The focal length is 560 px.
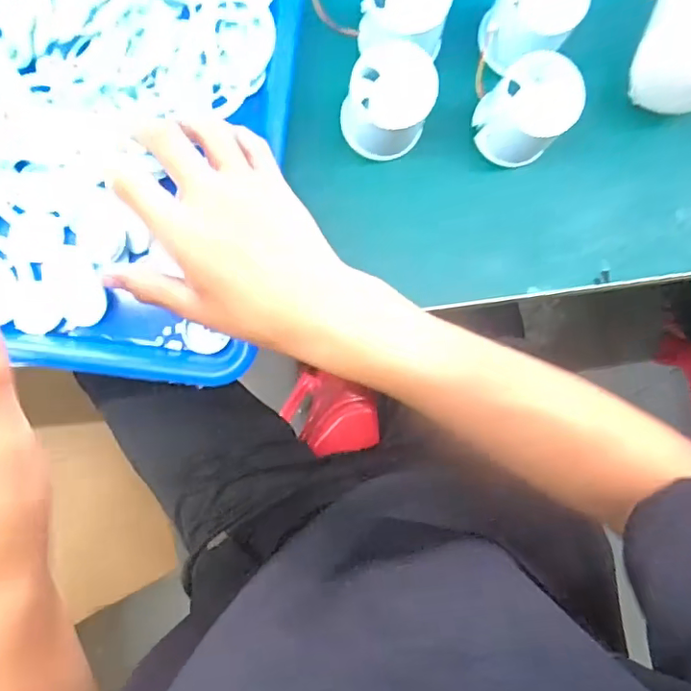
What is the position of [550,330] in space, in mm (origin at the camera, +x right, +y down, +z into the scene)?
(417, -31, 1142)

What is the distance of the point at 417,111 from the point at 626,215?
171 millimetres

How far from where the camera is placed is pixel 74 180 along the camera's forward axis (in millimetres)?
358

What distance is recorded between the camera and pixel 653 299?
3.649ft

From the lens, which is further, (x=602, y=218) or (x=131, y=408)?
(x=131, y=408)

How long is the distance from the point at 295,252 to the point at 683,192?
11.69 inches

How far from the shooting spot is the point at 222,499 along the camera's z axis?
1.828ft

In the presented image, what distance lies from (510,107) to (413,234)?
0.107 meters

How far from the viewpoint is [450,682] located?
209mm

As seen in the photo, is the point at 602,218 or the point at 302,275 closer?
the point at 302,275

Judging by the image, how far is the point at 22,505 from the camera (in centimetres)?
24.4

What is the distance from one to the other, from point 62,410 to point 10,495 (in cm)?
48.5

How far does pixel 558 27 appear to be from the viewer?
0.372 metres

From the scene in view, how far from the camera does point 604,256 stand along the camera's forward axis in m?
0.399

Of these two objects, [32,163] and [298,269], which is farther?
[32,163]

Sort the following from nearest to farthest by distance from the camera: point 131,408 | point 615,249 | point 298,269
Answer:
point 298,269, point 615,249, point 131,408

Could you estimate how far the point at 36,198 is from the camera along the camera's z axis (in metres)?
0.358

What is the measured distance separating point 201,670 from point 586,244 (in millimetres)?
357

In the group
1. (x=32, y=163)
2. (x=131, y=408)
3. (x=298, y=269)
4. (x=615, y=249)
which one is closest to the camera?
(x=298, y=269)

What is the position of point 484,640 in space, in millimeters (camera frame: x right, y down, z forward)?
(57, 120, 224)

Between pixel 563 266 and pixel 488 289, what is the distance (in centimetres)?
5.4

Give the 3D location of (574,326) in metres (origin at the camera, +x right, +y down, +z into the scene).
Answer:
(0.490, -0.041, 1.202)

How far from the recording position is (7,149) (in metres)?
0.353
